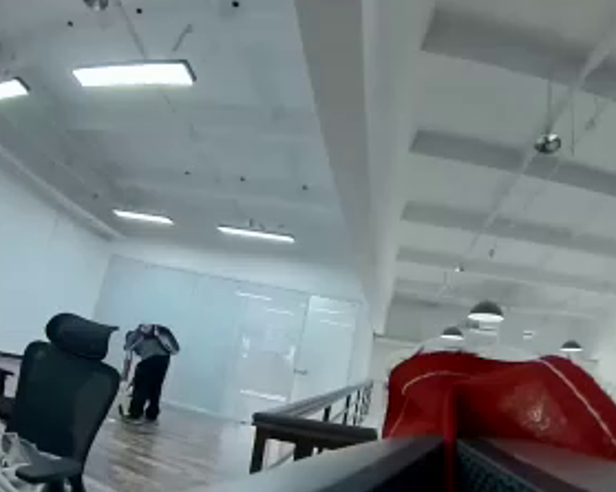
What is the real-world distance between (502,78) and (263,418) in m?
3.08

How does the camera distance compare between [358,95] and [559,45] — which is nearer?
[358,95]

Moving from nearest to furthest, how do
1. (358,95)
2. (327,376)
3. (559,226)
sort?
(358,95) → (559,226) → (327,376)

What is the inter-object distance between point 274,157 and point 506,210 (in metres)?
3.42

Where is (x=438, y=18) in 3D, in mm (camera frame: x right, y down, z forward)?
(846, -1756, 2147)

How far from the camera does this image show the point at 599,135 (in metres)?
2.44

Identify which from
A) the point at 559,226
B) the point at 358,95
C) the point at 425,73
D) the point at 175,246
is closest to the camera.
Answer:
the point at 358,95

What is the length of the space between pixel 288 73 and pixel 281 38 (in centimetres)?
43.1

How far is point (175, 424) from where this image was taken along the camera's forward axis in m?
4.45

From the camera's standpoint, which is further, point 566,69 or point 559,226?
point 559,226

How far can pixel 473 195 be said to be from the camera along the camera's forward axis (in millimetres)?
4178

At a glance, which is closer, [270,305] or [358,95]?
[358,95]

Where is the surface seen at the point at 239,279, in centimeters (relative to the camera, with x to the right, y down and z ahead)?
(-126.5, 59.7, 644.5)

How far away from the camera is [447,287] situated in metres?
6.78

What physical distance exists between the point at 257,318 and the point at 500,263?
15.079 feet

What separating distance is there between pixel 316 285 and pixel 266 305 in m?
0.97

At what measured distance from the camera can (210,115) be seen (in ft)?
14.17

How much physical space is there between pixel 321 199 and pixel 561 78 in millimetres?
3962

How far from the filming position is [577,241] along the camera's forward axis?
4.07 meters

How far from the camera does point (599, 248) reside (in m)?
3.93

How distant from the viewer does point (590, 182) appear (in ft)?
9.70

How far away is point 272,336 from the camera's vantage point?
592.4 centimetres

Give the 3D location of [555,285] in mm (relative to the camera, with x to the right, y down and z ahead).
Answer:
(4639, 749, 5144)
